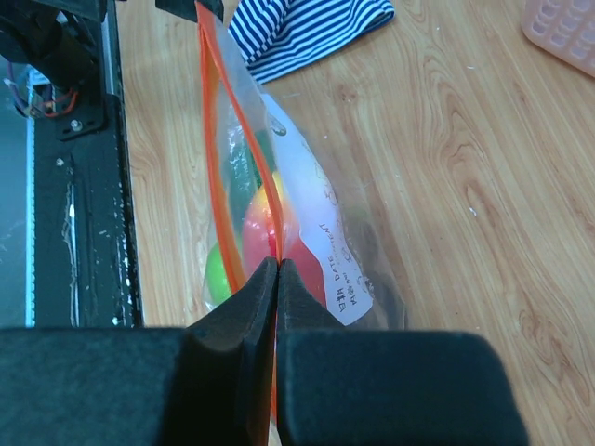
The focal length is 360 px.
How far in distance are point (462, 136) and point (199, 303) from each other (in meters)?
0.32

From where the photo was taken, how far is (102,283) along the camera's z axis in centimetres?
40.1

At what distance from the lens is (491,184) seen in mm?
354

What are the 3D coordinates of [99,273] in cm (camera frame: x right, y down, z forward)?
(-22.1, 6.0, 40.5)

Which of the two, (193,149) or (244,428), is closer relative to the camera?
(244,428)

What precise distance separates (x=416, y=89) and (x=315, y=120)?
116 mm

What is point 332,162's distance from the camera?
39.1cm

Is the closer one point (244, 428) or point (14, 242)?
point (244, 428)

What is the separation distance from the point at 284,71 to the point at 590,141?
1.076 ft

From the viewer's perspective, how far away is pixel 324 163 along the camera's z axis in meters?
0.39

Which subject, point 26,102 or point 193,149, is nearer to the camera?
point 193,149

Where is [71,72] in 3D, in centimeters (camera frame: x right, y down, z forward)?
(-28.3, -18.7, 45.4)

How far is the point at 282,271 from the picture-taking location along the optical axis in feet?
0.42

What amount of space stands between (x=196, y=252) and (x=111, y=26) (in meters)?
0.37

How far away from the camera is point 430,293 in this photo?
13.21 inches

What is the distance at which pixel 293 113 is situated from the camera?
0.42 meters

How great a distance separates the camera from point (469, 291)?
330 millimetres

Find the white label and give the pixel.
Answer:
(327,261)
